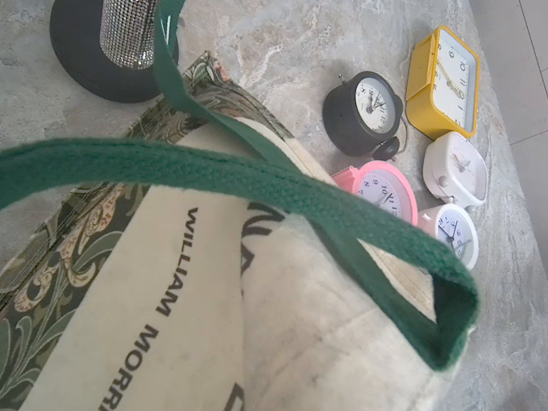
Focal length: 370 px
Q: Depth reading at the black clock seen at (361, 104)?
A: 44.5 cm
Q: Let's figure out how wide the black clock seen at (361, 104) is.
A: 10.0 cm
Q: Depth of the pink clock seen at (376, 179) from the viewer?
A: 44.2 cm
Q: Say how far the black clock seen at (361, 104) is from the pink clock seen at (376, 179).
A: 8.8 cm
